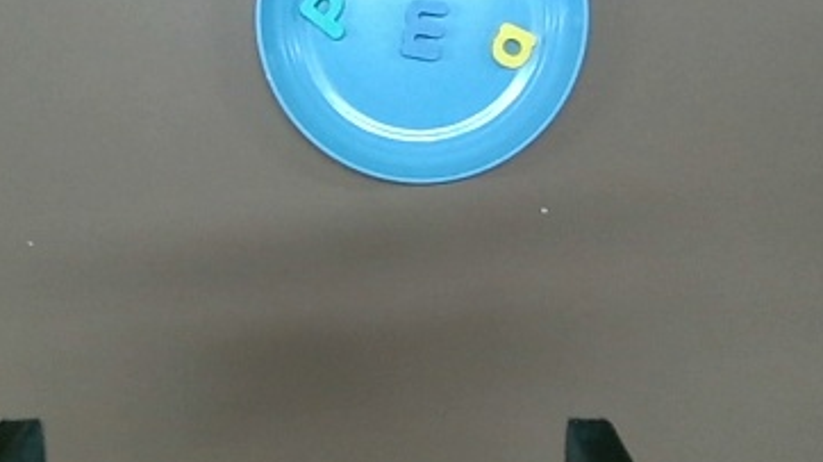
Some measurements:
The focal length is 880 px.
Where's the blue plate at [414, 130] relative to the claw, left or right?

right

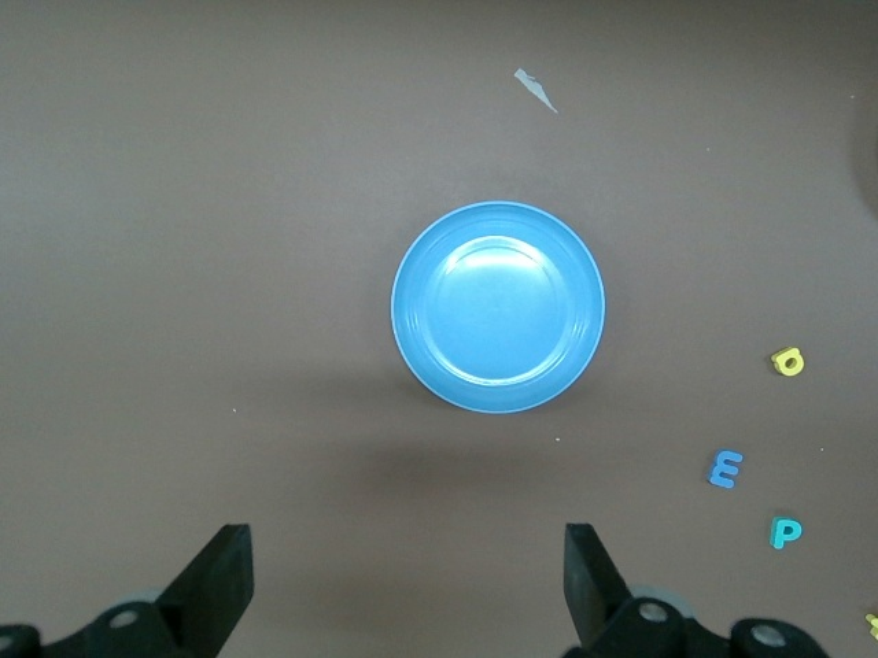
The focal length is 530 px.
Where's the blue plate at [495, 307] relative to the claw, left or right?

right

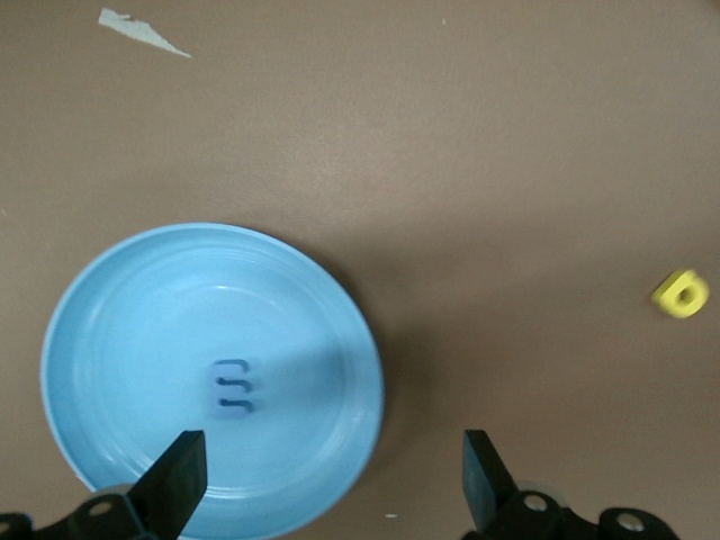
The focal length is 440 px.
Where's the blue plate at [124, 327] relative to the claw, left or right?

left

